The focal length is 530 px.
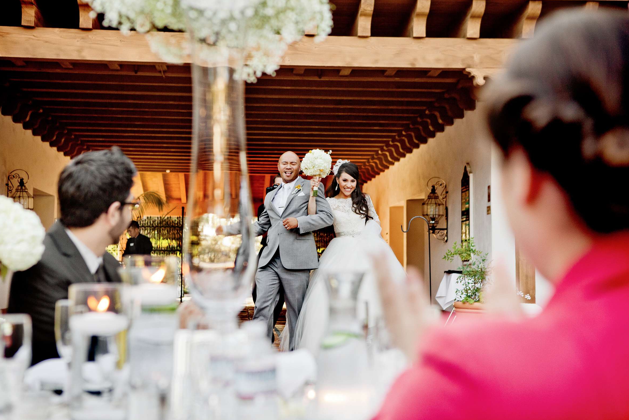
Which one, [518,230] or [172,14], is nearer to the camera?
[518,230]

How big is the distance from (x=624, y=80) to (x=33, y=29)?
4.91 metres

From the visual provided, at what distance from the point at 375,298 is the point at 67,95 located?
4.73m

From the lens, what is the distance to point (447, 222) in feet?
25.8

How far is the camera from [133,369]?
0.80 metres

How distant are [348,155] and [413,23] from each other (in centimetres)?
561

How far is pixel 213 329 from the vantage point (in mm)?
1040

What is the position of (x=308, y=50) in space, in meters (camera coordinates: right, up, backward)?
(-0.05, 1.38, -4.59)

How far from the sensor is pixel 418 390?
475mm

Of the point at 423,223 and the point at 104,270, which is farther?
the point at 423,223

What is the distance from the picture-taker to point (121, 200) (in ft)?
4.80

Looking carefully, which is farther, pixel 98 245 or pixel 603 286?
pixel 98 245

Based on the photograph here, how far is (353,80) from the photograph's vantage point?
19.1ft

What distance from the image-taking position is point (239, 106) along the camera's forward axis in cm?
104

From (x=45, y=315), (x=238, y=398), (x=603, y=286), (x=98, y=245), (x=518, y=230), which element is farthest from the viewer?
(x=98, y=245)

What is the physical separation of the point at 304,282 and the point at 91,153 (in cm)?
306

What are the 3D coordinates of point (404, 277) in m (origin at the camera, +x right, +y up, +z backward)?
(0.71, -0.54, -4.21)

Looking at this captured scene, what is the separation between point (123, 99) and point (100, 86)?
18.1 inches

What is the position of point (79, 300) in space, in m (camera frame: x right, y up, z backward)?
(-0.38, -0.15, -0.86)

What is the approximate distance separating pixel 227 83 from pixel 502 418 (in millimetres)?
758

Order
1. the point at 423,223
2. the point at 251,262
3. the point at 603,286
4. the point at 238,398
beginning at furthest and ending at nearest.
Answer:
the point at 423,223 → the point at 251,262 → the point at 238,398 → the point at 603,286

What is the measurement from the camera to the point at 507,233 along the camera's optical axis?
572 cm

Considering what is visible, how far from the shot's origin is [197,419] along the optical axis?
771mm
